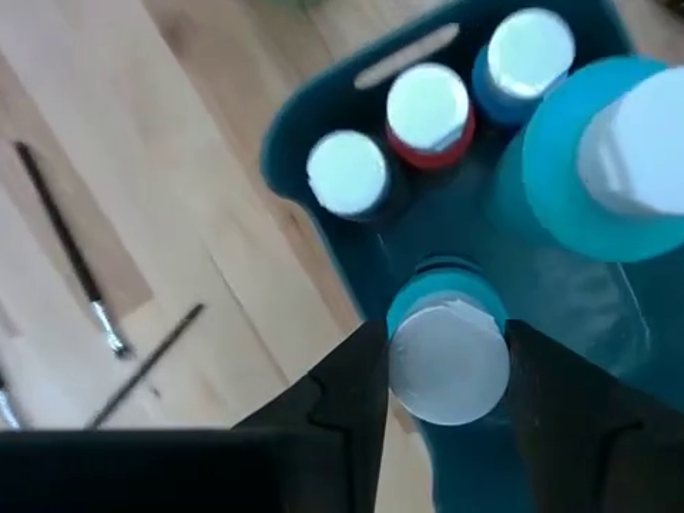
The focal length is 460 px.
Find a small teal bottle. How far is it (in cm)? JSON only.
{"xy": [445, 346], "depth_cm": 9.9}
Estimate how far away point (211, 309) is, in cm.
27.1
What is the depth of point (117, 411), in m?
0.282
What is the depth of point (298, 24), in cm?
25.1
